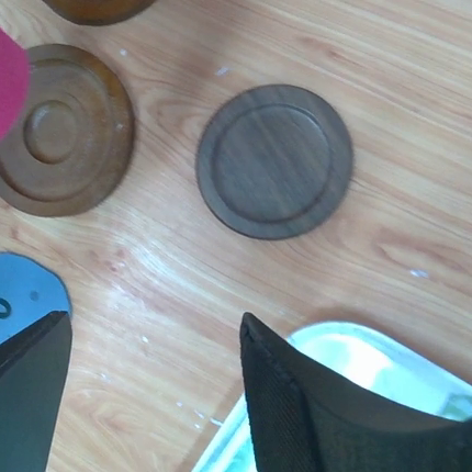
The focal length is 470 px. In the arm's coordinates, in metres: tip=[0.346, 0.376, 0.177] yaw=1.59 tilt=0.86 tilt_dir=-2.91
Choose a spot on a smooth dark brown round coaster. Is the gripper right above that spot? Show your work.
Smooth dark brown round coaster: pixel (274, 158)
Where the gripper would land: (219, 283)
Gap right in the image ≈ 0.033 m
Gap up in the image ≈ 0.074 m
Image right, in the arm's axes = (cos(yaw), sin(yaw)) = (cos(1.59), sin(1.59)) = (-0.019, 1.000)
Image up, in the arm's axes = (-sin(yaw), cos(yaw)) = (-1.000, -0.019)
Move = gap right × image right + gap up × image up = 0.033 × (-0.019, 1.000) + 0.074 × (-1.000, -0.019) = (-0.075, 0.032) m
Goal = tip + move = (0.346, 0.376) + (-0.075, 0.032) = (0.271, 0.408) m
Length of the move = √((-0.075)² + 0.032²) = 0.082 m
Lined up (within 0.02 m)? 0.082 ≥ 0.02, so no
